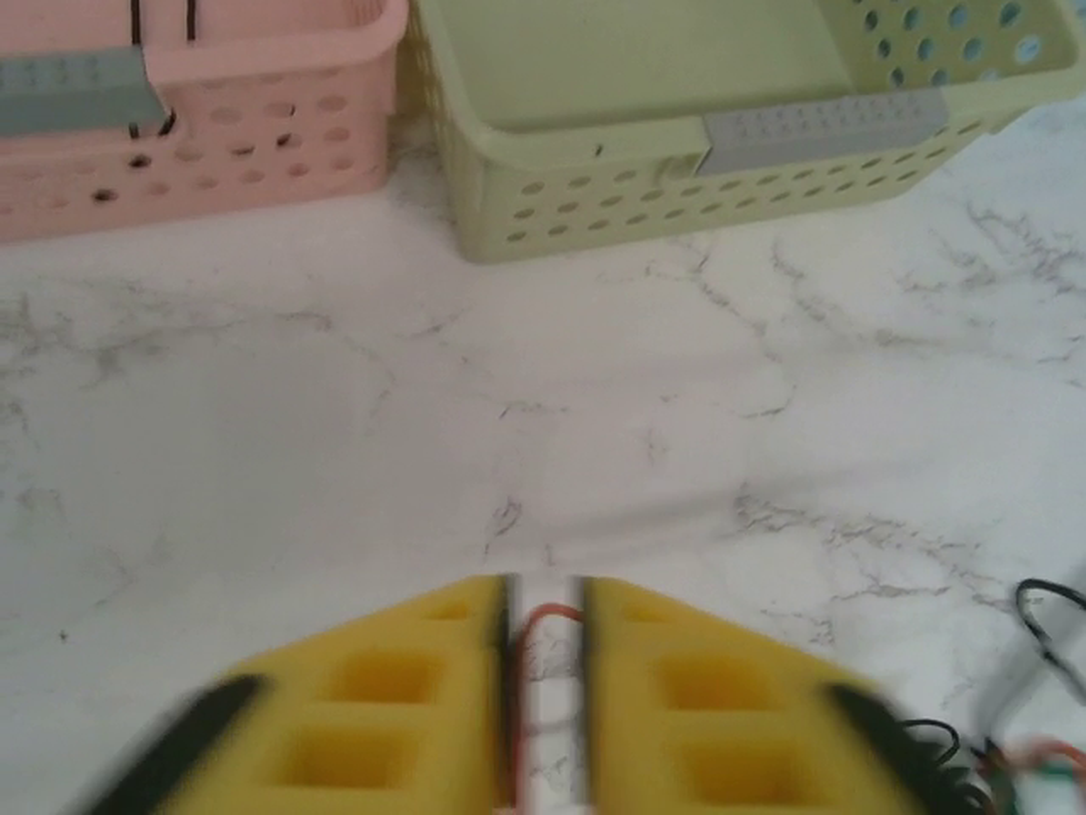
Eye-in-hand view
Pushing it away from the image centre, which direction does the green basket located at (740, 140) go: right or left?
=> right
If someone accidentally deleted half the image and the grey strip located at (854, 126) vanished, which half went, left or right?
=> right
